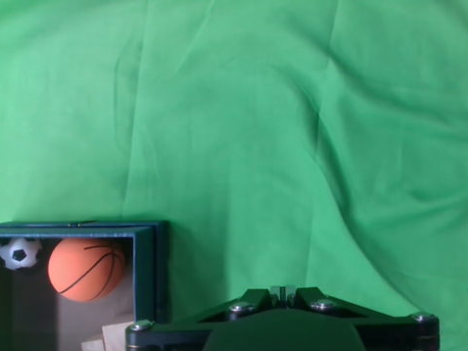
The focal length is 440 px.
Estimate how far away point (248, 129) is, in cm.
42.6
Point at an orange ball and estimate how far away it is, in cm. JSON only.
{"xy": [86, 269], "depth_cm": 35.4}
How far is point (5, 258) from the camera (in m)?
0.37
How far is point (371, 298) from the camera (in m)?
0.42
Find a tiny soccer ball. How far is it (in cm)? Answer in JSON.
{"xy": [18, 254], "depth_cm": 37.8}
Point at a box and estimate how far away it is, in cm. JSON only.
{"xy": [145, 284], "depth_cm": 35.5}
